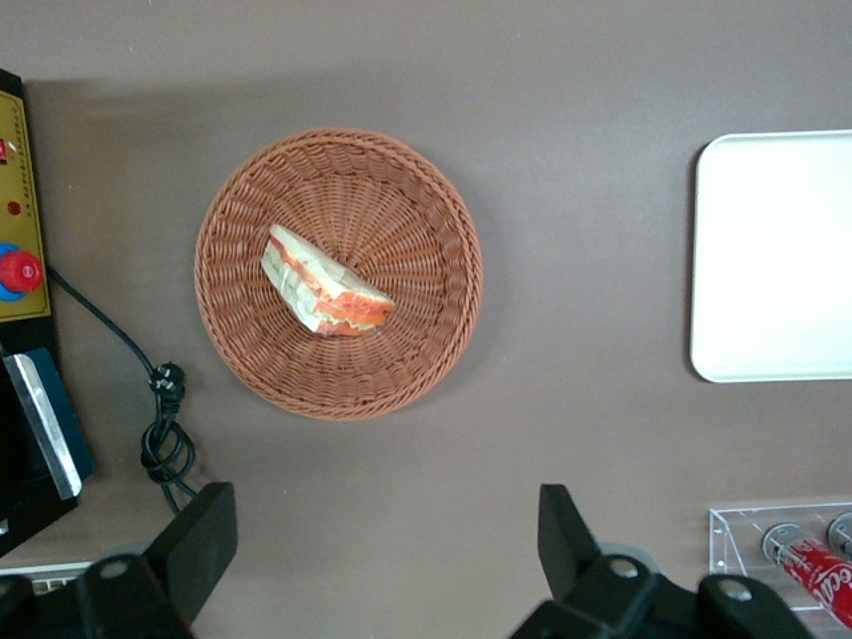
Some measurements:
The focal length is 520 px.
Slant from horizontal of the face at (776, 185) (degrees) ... 0°
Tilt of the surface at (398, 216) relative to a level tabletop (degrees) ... 2°
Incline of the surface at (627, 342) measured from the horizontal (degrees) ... 0°
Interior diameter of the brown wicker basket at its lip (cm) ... 27.2 cm
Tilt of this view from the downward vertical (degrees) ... 7°
